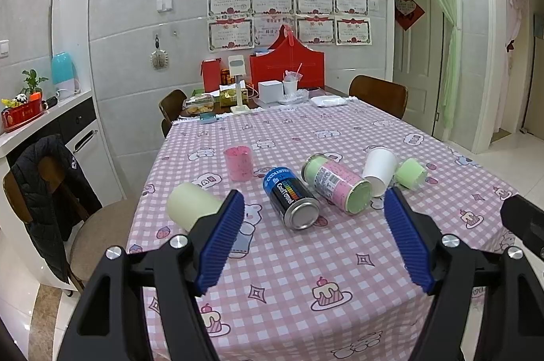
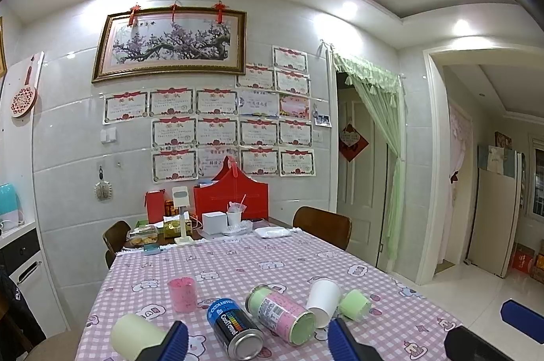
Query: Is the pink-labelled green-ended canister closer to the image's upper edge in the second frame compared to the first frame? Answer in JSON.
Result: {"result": "no"}
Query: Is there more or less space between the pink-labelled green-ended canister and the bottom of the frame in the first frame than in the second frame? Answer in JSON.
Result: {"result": "more"}
